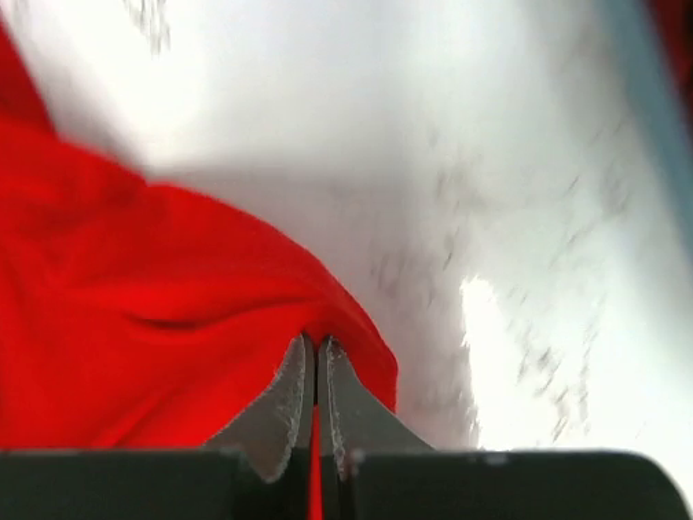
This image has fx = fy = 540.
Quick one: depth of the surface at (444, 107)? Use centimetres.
It's roughly 24.0 centimetres from the lens.
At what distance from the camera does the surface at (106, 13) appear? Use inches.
Looks like 10.0 inches.
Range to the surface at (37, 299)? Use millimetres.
Estimated at 262 millimetres.
